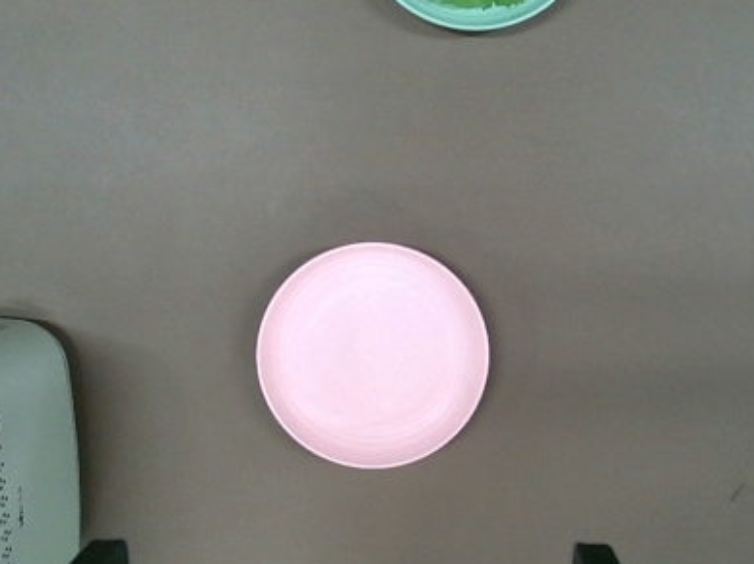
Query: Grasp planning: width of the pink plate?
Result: 20.0 cm
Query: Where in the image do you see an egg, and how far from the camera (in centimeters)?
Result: Not in view
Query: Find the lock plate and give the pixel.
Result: Can't see any lock plate
